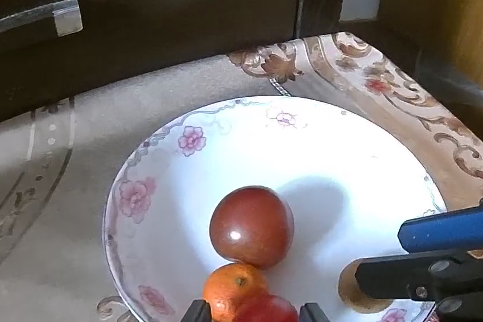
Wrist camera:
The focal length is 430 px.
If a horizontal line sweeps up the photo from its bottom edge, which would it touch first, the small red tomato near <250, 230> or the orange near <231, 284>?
the orange
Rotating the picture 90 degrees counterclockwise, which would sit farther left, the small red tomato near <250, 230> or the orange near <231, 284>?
the small red tomato
